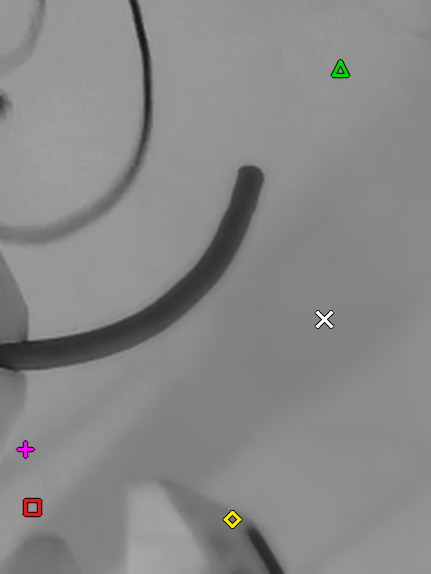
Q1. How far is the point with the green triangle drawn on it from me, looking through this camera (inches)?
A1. 16.9 inches.

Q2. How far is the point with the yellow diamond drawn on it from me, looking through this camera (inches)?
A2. Roughly 10.9 inches from the viewpoint.

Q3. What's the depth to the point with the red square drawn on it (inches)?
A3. 19.8 inches, roughly.

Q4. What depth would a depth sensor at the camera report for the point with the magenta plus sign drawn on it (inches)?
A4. About 18.8 inches.

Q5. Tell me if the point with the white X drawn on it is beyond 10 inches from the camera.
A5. Yes

